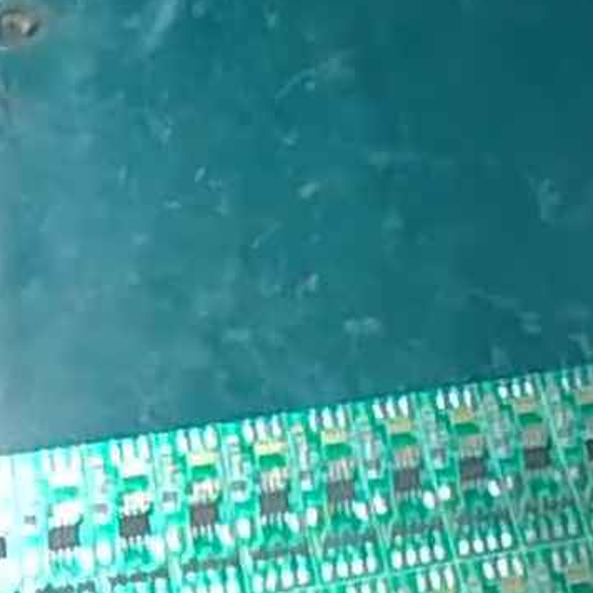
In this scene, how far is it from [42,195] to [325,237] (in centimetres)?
5.7

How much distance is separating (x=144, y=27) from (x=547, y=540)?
14.0 cm

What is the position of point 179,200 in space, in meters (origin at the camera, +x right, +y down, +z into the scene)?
(-0.024, -0.019, 0.264)

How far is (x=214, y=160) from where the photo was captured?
0.881ft

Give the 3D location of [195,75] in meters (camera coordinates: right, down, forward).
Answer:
(-0.022, -0.047, 0.279)

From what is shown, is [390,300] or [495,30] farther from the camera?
[495,30]

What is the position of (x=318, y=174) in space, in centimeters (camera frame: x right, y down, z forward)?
(0.5, -2.5, 26.8)

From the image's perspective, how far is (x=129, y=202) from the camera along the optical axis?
0.263 m

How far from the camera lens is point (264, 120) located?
0.898 ft

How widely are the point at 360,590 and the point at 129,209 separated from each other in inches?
3.53

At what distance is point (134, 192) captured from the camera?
265 millimetres

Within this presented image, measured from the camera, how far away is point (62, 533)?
225 mm

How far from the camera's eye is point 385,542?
22.7 cm

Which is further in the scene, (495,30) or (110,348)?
(495,30)

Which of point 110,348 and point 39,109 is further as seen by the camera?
point 39,109

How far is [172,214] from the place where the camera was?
26.2 centimetres

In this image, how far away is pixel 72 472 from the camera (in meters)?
0.230

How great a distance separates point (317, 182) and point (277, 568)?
3.24 inches

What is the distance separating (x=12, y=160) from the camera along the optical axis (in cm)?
26.6

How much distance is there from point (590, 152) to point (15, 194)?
0.120 meters

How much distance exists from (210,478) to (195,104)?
86mm
